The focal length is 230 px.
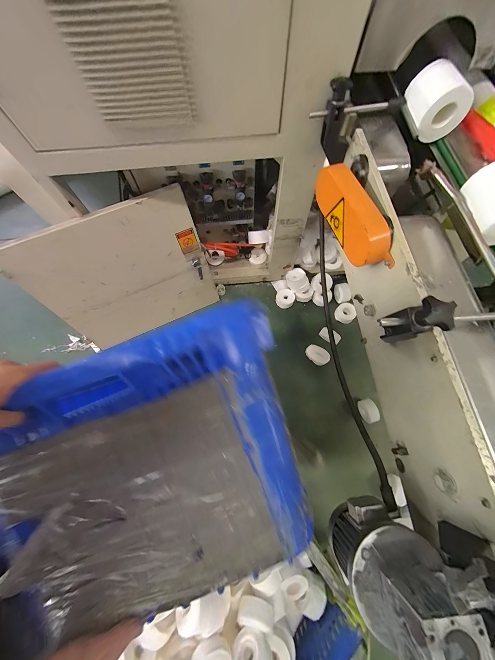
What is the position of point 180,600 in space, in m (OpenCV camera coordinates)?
(-0.088, 0.354, 0.303)

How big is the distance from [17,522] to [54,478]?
0.07 metres

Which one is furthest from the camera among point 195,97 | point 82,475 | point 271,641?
point 271,641

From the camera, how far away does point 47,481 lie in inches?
11.67

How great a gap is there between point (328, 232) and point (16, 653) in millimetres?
1448

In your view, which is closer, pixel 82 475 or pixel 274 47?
pixel 82 475

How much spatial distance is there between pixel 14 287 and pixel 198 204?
4.370ft

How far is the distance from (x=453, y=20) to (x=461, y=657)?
1.04 metres

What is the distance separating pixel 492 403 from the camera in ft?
1.15

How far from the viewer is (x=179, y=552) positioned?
30.3cm

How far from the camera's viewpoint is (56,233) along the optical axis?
2.420 ft

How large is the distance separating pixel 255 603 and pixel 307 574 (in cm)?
20.2

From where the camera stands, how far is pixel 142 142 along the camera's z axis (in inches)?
22.76

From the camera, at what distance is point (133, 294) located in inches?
39.60

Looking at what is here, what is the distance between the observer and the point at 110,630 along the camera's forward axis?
0.998 feet

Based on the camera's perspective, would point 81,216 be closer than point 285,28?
No

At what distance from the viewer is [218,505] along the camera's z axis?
0.31 metres

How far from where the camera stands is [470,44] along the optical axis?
49.4 cm

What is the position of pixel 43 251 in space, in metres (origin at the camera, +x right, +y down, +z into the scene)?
(-0.662, -0.254, 0.752)

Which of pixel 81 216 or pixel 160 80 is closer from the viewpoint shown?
pixel 160 80

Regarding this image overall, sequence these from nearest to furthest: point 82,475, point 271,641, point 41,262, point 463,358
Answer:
point 82,475 < point 463,358 < point 271,641 < point 41,262

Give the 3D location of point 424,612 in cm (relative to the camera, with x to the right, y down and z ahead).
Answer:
(21.8, 34.9, 28.6)

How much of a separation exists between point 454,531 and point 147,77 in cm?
100.6
